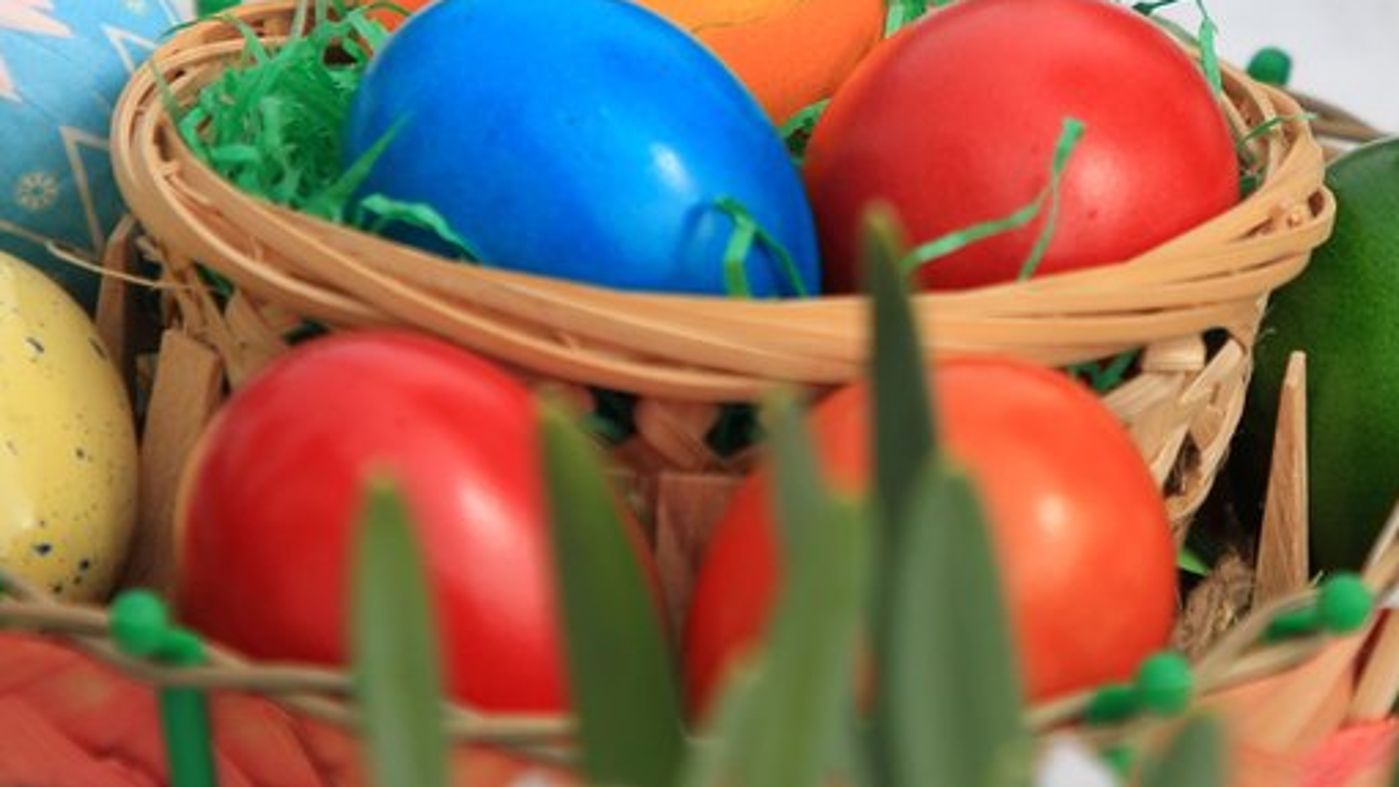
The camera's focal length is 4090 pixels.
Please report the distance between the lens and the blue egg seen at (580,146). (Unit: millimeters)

About 448 millimeters

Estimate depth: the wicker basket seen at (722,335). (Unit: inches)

About 17.0 inches

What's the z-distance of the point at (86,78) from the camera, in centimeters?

About 50.4 centimeters

